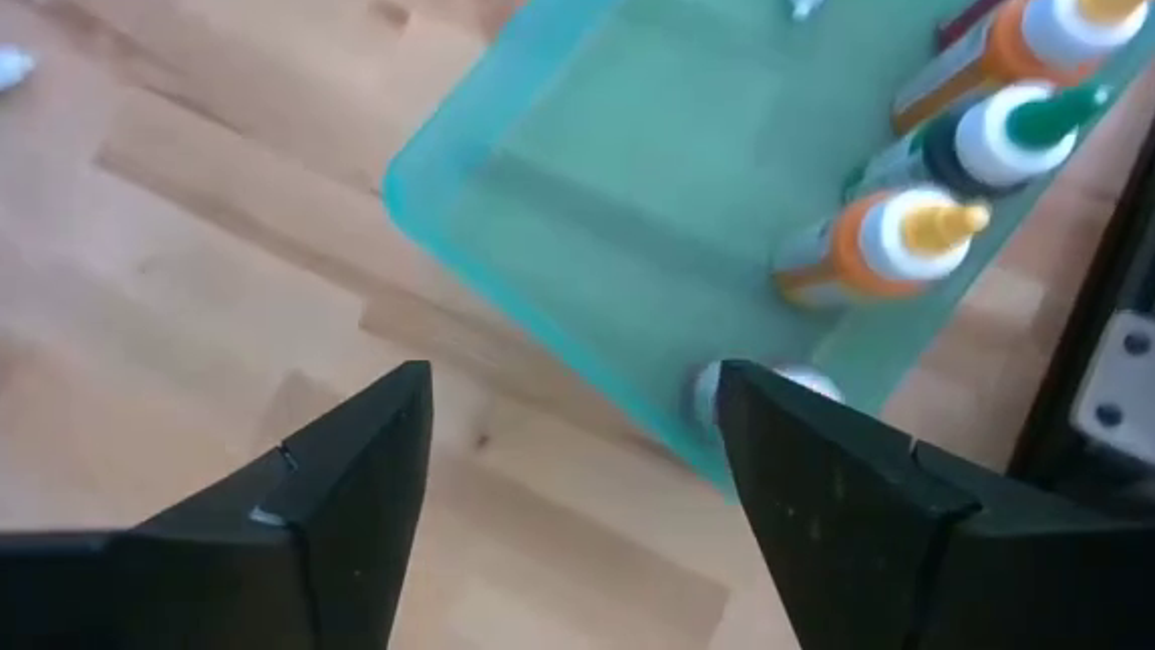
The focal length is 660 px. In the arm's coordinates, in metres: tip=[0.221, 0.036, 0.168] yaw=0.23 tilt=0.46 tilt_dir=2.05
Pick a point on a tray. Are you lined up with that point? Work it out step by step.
Tray: pixel (590, 166)
Going straight down, the gripper lands at: (600, 360)
Offset right in the picture: about -0.004 m
Offset up in the picture: about 0.088 m
Picture right, in the arm's axes = (cos(yaw), sin(yaw)) = (cos(0.23), sin(0.23)) = (0.974, 0.228)
Picture up, in the arm's axes = (-sin(yaw), cos(yaw)) = (-0.228, 0.974)
Move = offset right * picture right + offset up * picture up = -0.004 * (0.974, 0.228) + 0.088 * (-0.228, 0.974) = (-0.024, 0.085) m
Goal = tip + move = (0.221, 0.036) + (-0.024, 0.085) = (0.197, 0.121) m
Length of the move = sqrt((-0.024)^2 + 0.085^2) = 0.088 m
Lined up (within 0.02 m)? 0.088 >= 0.02, so no
